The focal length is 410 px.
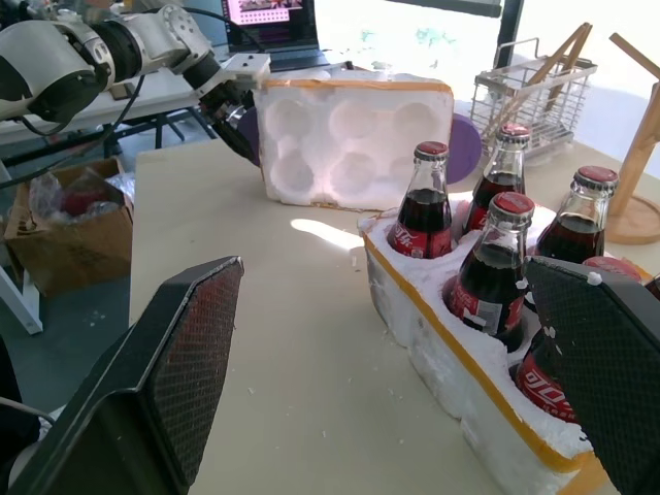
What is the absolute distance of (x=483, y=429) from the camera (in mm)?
283

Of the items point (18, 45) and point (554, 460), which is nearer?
point (554, 460)

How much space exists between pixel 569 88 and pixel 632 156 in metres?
0.19

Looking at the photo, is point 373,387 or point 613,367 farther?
point 373,387

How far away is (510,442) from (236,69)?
18.60 inches

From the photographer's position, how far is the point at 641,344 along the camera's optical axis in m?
0.06

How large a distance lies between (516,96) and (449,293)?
0.41 m

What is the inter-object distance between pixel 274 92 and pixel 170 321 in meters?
0.48

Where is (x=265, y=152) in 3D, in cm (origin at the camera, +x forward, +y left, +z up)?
(56.2, 8.3, 13.2)

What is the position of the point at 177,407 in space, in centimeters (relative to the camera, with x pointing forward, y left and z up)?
(6.4, 2.3, -2.5)

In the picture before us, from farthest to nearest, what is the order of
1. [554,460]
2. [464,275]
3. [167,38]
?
[167,38] → [464,275] → [554,460]

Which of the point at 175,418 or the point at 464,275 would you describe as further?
the point at 464,275

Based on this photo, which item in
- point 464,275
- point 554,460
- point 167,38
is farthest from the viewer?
point 167,38

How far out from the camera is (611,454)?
0.07m

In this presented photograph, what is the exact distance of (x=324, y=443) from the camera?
0.33 m

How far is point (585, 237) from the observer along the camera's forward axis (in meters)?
0.30

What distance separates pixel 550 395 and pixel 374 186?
1.240 feet

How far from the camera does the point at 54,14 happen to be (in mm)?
378

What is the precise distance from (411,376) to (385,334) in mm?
56

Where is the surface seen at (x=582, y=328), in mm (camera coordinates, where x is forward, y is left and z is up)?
(77, -49, -15)

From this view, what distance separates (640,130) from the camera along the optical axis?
0.51 meters

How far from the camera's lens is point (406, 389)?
0.37m

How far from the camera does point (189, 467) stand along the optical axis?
6.7 centimetres
